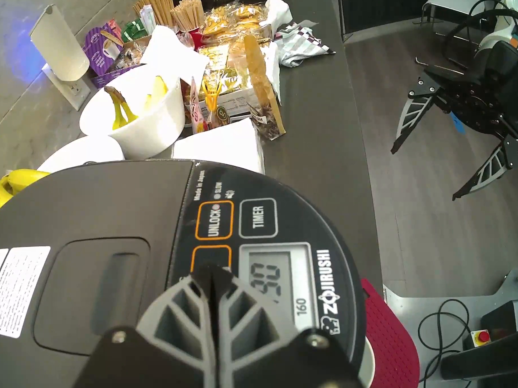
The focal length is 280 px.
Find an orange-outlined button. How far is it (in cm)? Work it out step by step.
Position in the image: (225, 207)
Opposite edges: (197, 220), (233, 220)
Size in pixels = 233 - 197 = 36 px
True size ≈ 1.8 cm
Depth = focal length * true size / size in pixels = 280 * 1.8 / 36 = 14.0 cm
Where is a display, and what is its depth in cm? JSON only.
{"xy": [278, 270], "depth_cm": 11.4}
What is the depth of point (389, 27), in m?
2.078
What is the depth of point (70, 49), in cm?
49.7
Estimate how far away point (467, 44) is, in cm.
170.4
